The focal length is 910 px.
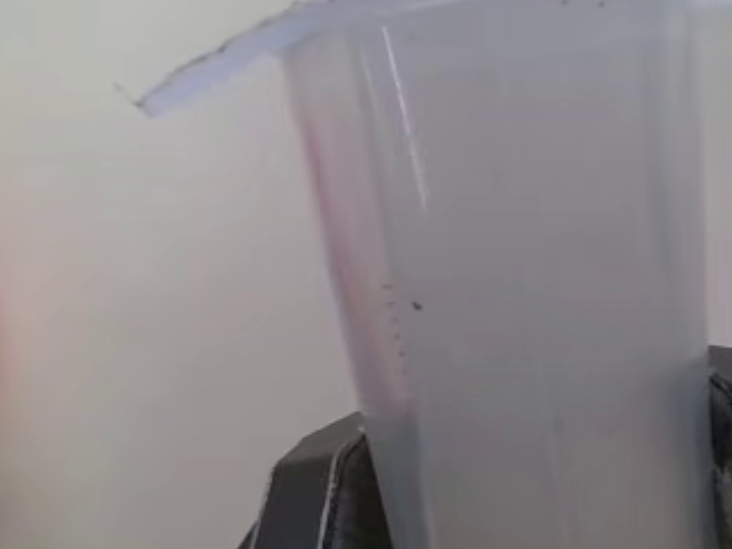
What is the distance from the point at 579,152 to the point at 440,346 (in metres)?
0.019

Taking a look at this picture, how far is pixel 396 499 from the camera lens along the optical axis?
0.078 meters

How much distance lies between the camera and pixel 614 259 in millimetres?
72

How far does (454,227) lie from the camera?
0.237 ft

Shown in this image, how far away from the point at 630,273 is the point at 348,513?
0.098 ft

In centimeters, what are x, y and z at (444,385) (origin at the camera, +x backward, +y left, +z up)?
(-7.4, -0.7, -0.9)

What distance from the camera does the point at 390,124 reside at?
0.073 metres

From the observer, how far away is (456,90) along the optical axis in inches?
2.80

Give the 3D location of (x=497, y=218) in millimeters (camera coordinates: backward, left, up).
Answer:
(-72, -10, 4)

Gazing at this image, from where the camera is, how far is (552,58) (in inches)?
2.77

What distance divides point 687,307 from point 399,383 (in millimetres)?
36

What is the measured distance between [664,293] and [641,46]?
2.0cm

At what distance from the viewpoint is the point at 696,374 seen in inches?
2.96

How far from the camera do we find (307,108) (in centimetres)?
7.8

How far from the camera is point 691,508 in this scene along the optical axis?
0.247ft

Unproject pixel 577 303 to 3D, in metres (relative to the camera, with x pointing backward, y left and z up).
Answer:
(-0.071, -0.017, -0.002)

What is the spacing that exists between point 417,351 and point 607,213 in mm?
19
